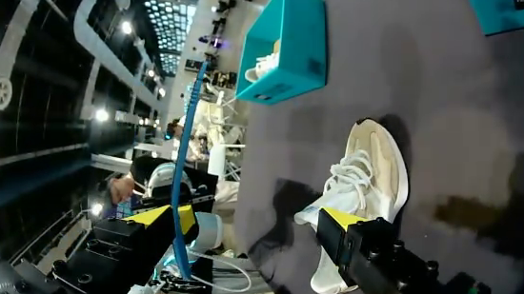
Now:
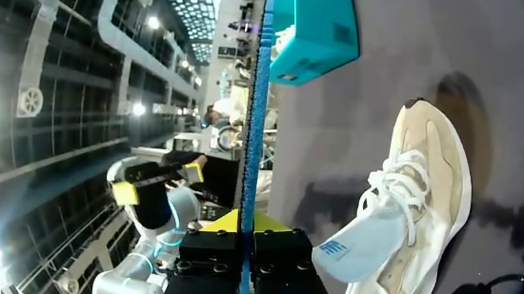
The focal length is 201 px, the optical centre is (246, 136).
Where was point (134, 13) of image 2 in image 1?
[110, 15]
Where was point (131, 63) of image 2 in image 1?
[99, 66]
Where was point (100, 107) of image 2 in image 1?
[65, 108]
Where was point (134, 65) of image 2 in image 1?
[103, 69]
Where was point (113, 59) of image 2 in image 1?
[83, 60]
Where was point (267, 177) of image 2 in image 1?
[232, 187]
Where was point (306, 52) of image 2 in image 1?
[283, 79]
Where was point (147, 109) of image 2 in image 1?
[109, 116]
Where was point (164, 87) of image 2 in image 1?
[128, 94]
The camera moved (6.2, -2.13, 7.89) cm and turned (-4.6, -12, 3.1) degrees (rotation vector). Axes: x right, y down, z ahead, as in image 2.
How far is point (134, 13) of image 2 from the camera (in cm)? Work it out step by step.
In image 1: (110, 15)
Lens distortion: too large to triangulate
Depth by eye: about 502.5 cm
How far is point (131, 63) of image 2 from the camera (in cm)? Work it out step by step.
In image 1: (99, 66)
Lens distortion: too large to triangulate
Depth by eye: about 569.8 cm
